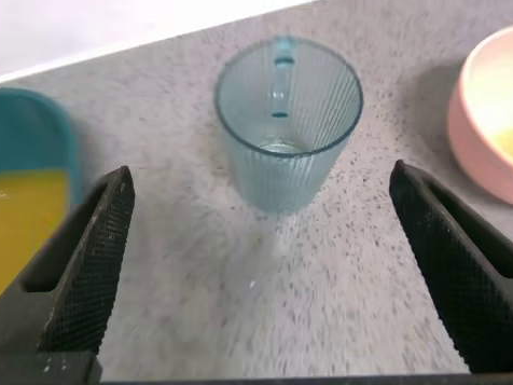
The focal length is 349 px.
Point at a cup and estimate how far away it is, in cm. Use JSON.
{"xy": [288, 120], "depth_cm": 28.0}
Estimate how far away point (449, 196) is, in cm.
9.7
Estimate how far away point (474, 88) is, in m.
0.271
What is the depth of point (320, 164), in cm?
20.2
